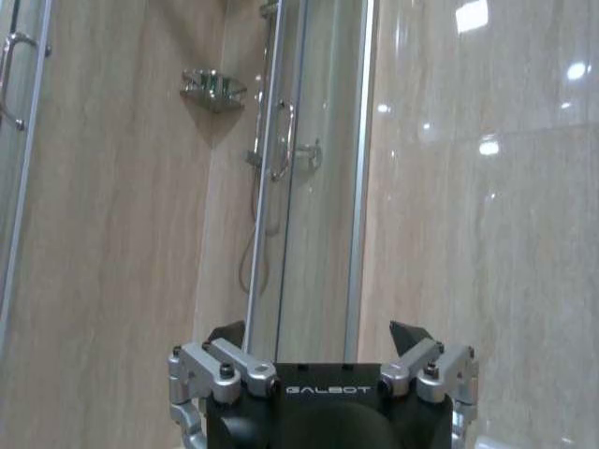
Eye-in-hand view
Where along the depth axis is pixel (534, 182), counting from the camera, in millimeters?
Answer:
802 millimeters
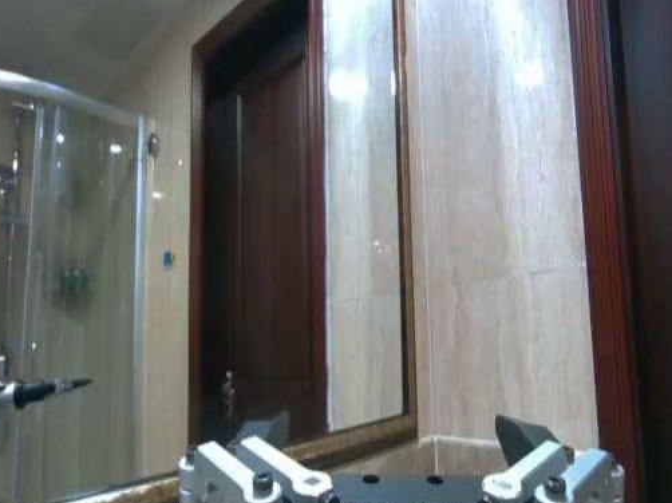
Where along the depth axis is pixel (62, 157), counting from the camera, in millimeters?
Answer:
1897 millimeters
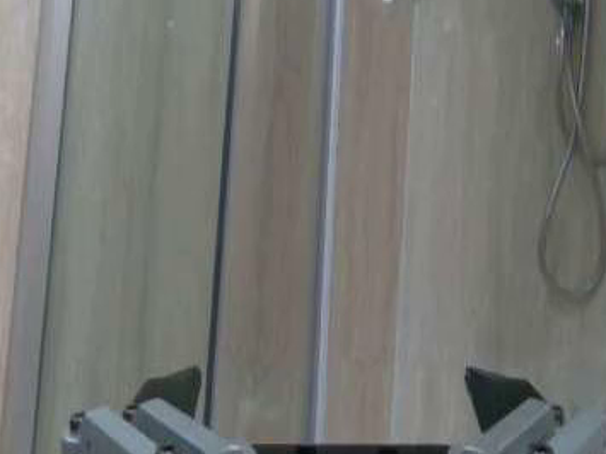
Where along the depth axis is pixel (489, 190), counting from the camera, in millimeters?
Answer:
1143 millimeters
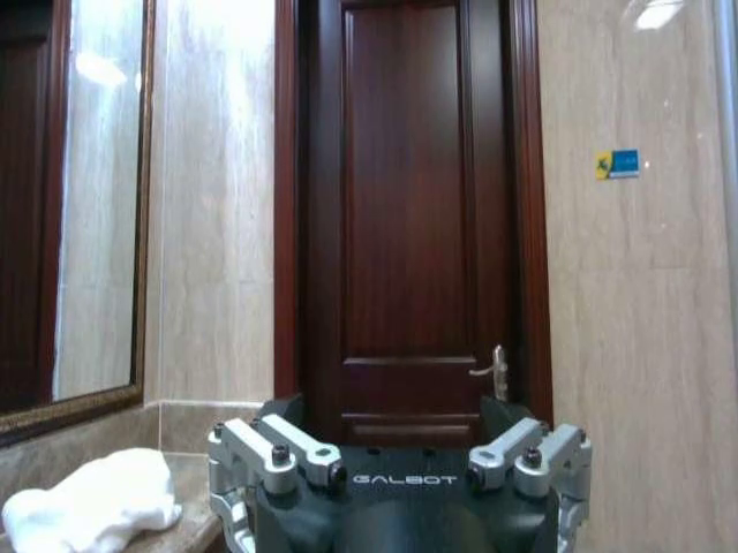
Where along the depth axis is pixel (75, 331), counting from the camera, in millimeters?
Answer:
1182 millimeters
